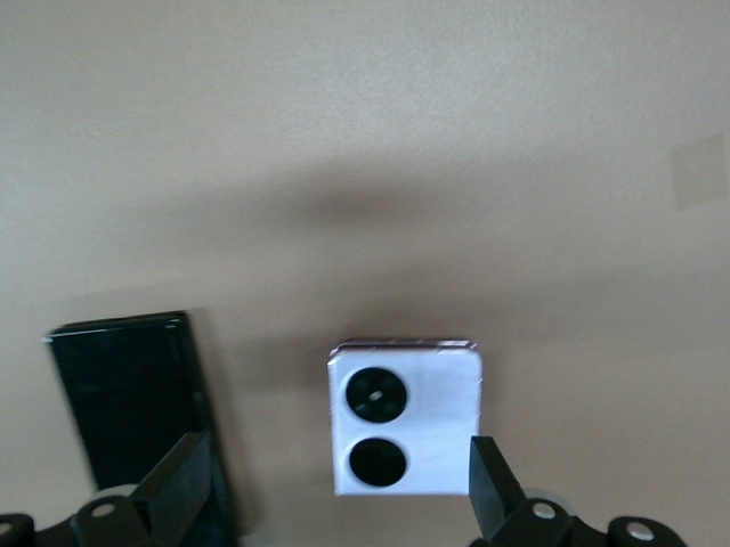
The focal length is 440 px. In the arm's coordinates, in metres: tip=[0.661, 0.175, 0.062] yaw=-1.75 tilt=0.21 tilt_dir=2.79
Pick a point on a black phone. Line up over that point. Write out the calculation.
Black phone: at (130, 373)
Spot straight below the gripper: (351, 374)
Offset right in the picture ≈ -0.113 m
Offset up in the picture ≈ -0.002 m
Picture right, in the arm's axes = (cos(yaw), sin(yaw)) = (cos(-1.75), sin(-1.75)) = (-0.178, -0.984)
Picture up, in the arm's axes = (-sin(yaw), cos(yaw)) = (0.984, -0.178)
Move = offset right · picture right + offset up · picture up = -0.113 · (-0.178, -0.984) + (-0.002) · (0.984, -0.178) = (0.018, 0.112) m
Target = tip + move = (0.661, 0.175) + (0.018, 0.112) = (0.679, 0.287) m
Distance to move = √(0.018² + 0.112²) = 0.113 m
Already lined up (within 0.02 m)? 0.113 ≥ 0.02, so no
